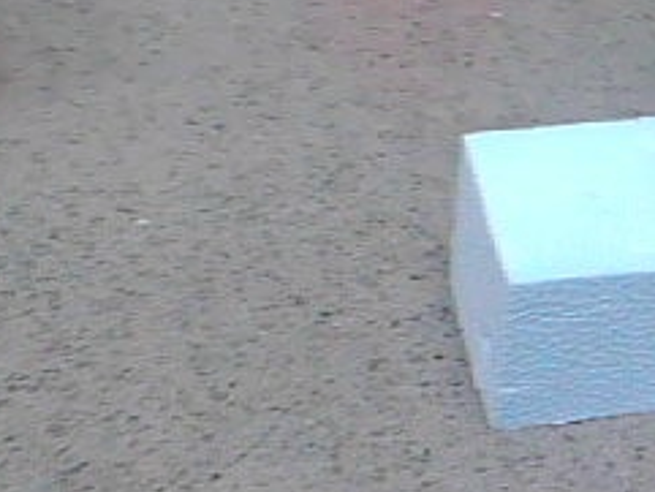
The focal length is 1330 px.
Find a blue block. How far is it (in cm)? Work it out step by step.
Position in the image: (591, 246)
Edge pixels: (576, 127), (608, 414)
Size in the image = √((608 − 576)² + (414 − 127)²) = 289 px
Actual size ≈ 8.1 cm
Depth = focal length × actual size ÷ size in the image = 1330 × 8.1 ÷ 289 = 37.3 cm
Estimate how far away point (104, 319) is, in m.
0.40
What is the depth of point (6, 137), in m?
0.46
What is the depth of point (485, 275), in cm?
35.9
